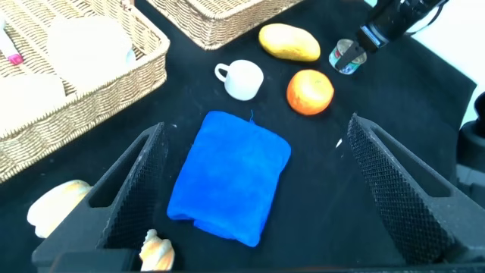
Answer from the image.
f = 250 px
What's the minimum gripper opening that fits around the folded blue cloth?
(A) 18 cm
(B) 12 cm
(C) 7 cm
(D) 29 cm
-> (B)
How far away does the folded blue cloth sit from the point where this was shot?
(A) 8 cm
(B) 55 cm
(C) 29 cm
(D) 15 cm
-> (C)
